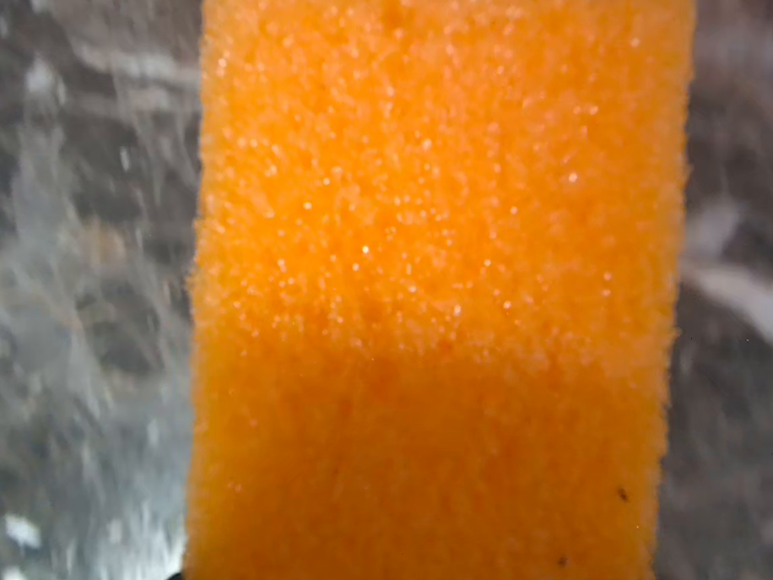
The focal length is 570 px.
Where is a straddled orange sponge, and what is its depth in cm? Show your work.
Location: (446, 121)
Edge pixels: (194, 360), (666, 381)
Span in pixels = sqrt((666 - 194)^2 + (381 - 360)^2) = 472 px
Real span: about 6.5 cm
Depth = focal length * real span / span in pixels = 570 * 6.5 / 472 = 7.8 cm
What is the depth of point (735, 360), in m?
0.10
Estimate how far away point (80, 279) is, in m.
0.11
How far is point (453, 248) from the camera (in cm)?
7.6
